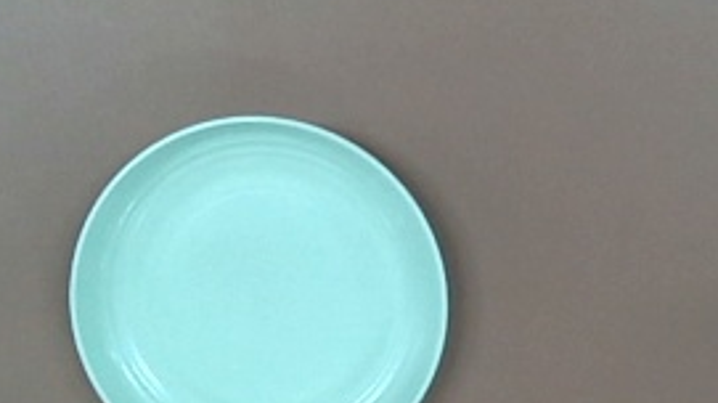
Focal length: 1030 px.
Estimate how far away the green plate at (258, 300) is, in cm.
54.4
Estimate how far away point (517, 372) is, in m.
0.57
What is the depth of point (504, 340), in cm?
56.7
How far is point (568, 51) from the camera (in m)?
0.54
